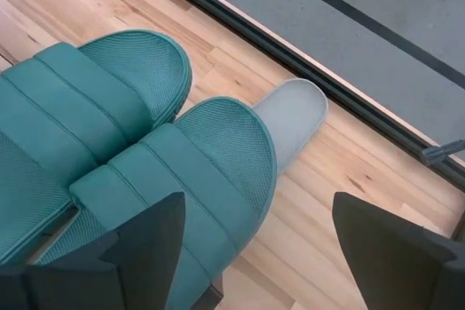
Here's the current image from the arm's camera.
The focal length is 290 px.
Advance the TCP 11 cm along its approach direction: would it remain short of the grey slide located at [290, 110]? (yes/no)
yes
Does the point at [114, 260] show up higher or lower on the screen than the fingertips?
lower
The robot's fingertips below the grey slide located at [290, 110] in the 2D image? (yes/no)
yes
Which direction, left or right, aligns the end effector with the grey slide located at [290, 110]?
right
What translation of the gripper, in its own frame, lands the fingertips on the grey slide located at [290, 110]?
right 5.9 cm, down 2.7 cm, forward 28.1 cm
